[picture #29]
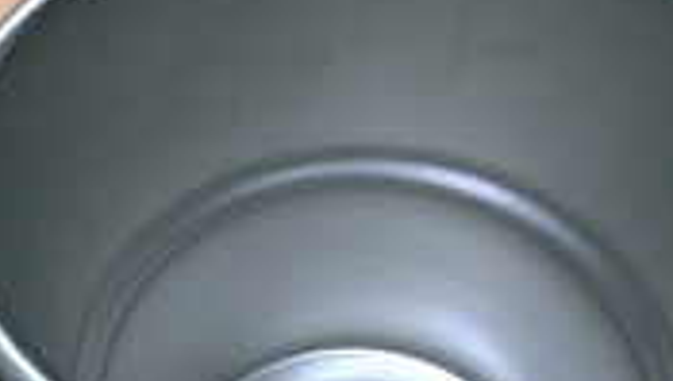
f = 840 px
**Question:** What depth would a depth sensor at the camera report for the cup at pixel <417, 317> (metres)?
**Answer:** Measured from the camera, the cup at pixel <417, 317> is 0.120 m away.

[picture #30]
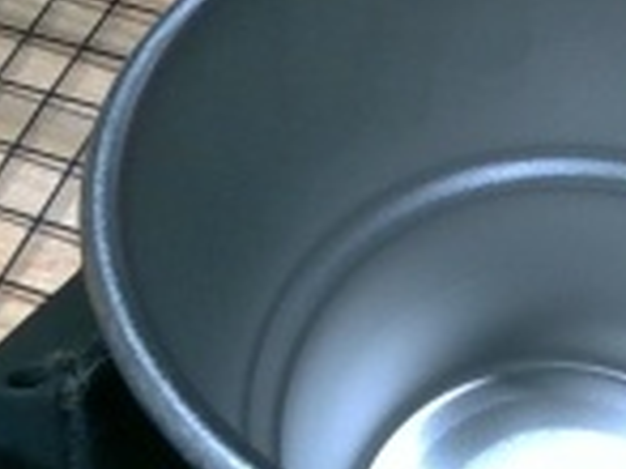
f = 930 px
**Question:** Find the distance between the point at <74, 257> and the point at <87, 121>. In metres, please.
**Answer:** The Euclidean distance from the point at <74, 257> to the point at <87, 121> measures 0.031 m.

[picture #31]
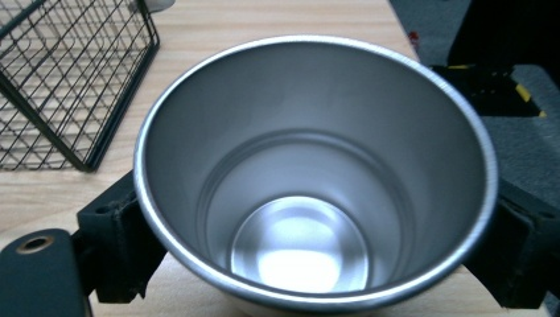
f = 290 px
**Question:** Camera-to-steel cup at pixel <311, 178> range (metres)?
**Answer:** Seen from the camera, the steel cup at pixel <311, 178> lies at a depth of 0.116 m.

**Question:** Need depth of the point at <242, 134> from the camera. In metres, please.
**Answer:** The camera sees the point at <242, 134> at a depth of 0.100 m.

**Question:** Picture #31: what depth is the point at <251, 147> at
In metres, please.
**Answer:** The depth of the point at <251, 147> is 0.105 m.

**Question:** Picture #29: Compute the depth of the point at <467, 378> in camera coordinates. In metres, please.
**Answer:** The camera's distance to the point at <467, 378> comes out to 0.120 m.

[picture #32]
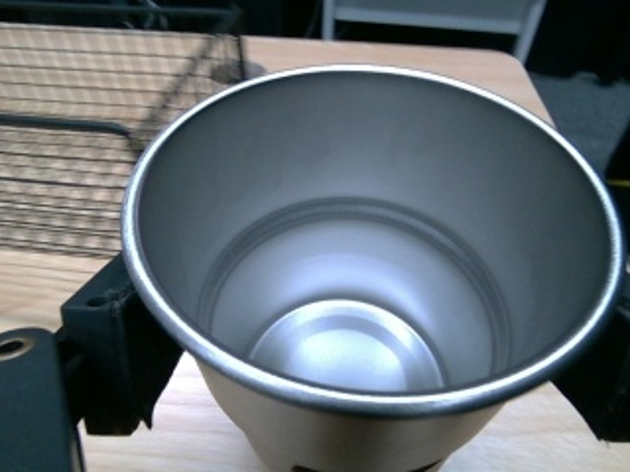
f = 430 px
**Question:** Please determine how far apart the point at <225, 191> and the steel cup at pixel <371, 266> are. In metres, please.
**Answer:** distance from the point at <225, 191> to the steel cup at pixel <371, 266> is roughly 0.049 m

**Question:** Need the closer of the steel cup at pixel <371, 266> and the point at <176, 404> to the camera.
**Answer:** Of the steel cup at pixel <371, 266> and the point at <176, 404>, the shallower in depth is the steel cup at pixel <371, 266>.

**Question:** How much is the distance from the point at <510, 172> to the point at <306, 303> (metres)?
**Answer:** The point at <306, 303> lies at a distance from the point at <510, 172> of about 0.066 m.

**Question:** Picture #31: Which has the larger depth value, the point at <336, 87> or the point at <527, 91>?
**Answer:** Checking the point at <336, 87> against the point at <527, 91>, the farther from the camera turns out to be the point at <527, 91>.

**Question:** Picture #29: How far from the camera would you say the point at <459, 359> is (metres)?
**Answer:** Looking through the camera, the point at <459, 359> is about 0.120 m away.

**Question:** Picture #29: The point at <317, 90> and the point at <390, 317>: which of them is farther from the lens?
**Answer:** Ranking the point at <317, 90> and the point at <390, 317> by depth, the farther comes out as the point at <390, 317>.

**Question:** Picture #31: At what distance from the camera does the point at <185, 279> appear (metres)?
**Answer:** The camera depth at the point at <185, 279> is 0.126 m.

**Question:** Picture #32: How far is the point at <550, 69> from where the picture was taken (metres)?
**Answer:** As far as I can tell, the point at <550, 69> is 1.879 m from the camera.

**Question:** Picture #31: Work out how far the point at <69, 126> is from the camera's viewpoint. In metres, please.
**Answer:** Looking through the camera, the point at <69, 126> is about 0.188 m away.

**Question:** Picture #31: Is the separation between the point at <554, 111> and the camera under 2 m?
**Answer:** yes

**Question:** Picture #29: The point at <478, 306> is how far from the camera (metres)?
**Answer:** From where the picture was taken, the point at <478, 306> is about 0.115 m away.

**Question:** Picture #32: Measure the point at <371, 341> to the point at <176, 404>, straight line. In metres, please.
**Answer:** Going straight from the point at <371, 341> to the point at <176, 404> covers 0.084 m.

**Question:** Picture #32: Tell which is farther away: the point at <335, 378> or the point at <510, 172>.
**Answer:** Of the point at <335, 378> and the point at <510, 172>, the more distant from the viewpoint is the point at <335, 378>.

